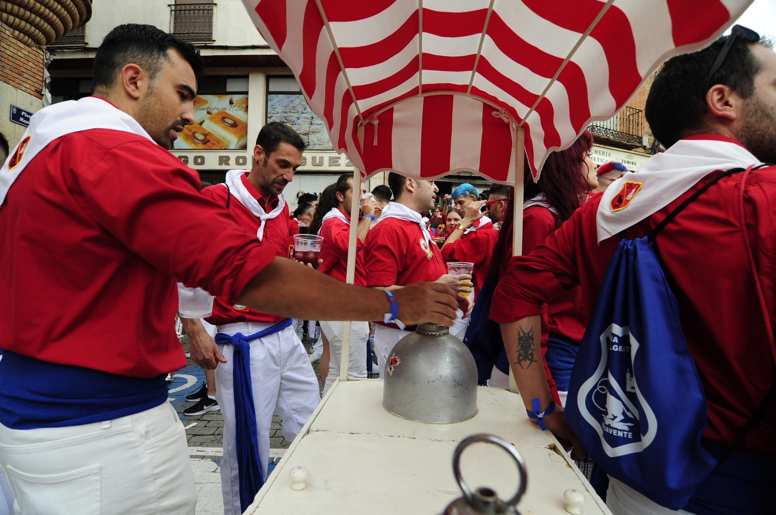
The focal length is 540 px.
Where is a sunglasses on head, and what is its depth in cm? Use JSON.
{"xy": [726, 49], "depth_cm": 95.2}
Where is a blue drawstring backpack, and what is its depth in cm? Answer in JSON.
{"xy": [641, 380], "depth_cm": 85.8}
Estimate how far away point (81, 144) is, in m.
0.899
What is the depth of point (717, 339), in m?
0.856
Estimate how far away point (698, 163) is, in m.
0.906
